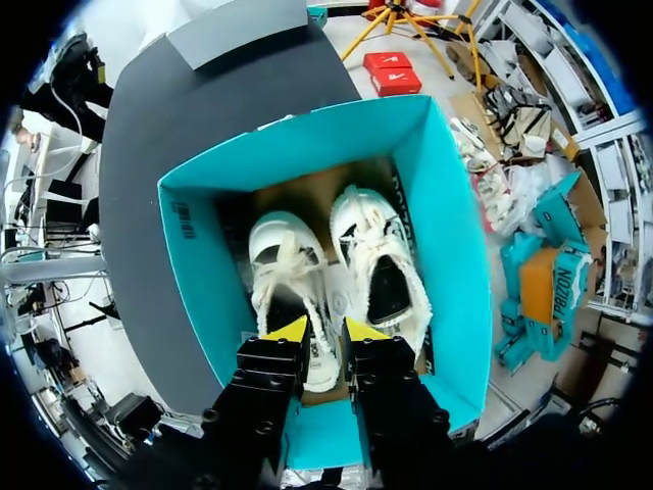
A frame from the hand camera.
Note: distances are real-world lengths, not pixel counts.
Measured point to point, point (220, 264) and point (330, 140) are 0.20 m apart.
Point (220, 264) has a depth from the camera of 0.25 m.
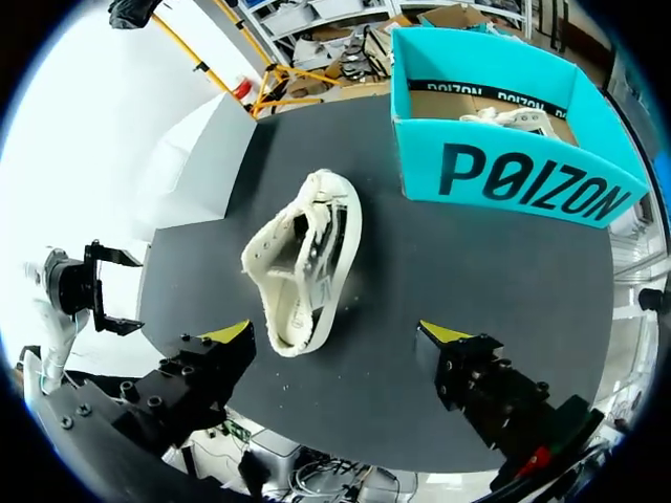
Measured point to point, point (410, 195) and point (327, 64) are 2.16 m apart.
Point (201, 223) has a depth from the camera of 0.46 m.
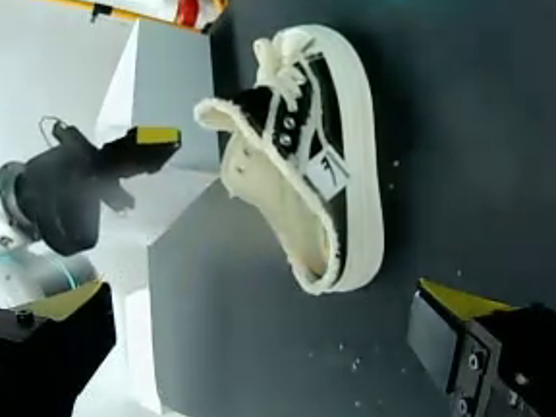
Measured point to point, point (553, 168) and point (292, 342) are 0.31 m apart.
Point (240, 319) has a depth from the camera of 0.52 m.
